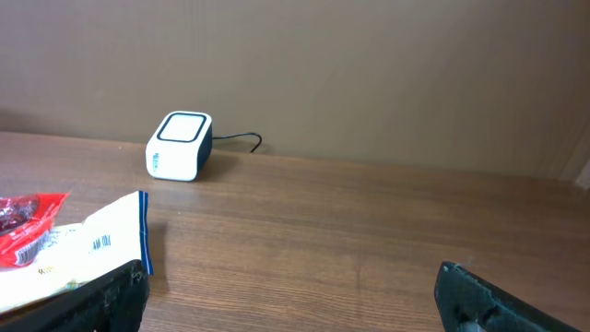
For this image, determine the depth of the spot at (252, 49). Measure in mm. 558 millimeters
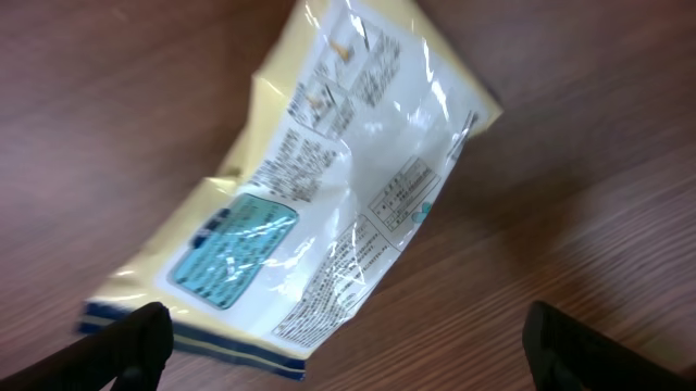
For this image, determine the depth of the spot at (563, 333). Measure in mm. 78 millimeters
